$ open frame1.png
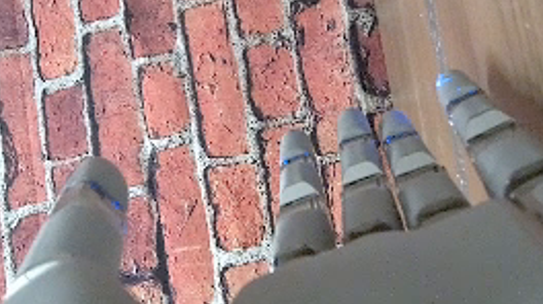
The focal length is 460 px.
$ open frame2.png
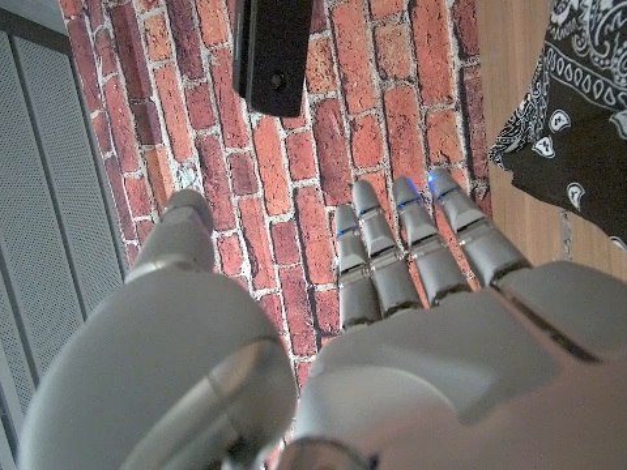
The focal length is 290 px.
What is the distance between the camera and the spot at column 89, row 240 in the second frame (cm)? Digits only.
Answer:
138.4
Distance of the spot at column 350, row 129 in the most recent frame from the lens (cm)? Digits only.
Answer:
55.6
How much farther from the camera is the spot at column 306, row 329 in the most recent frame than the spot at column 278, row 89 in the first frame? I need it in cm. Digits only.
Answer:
8.4
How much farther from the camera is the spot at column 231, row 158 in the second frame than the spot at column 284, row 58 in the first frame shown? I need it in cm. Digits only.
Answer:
9.7
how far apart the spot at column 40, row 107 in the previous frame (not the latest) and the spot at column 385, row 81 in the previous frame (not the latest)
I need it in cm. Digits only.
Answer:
44.3
